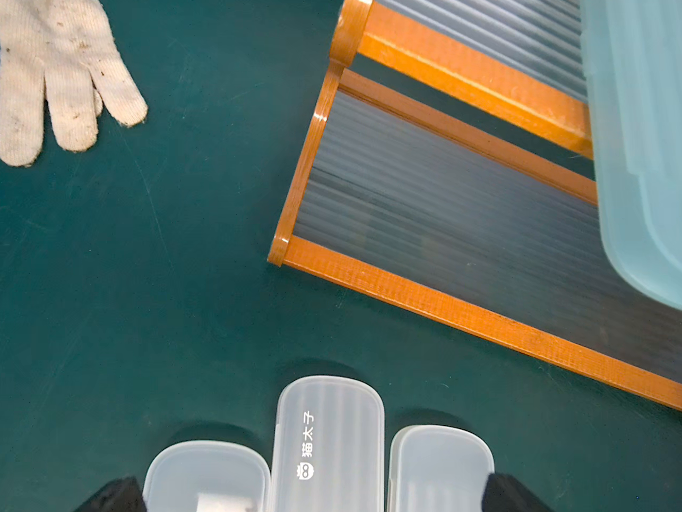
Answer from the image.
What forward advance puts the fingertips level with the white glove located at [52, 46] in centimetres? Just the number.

25.3

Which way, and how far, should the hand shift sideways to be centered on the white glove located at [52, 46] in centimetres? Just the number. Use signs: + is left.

19.7

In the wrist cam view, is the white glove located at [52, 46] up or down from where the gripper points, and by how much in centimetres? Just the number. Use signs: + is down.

-11.4

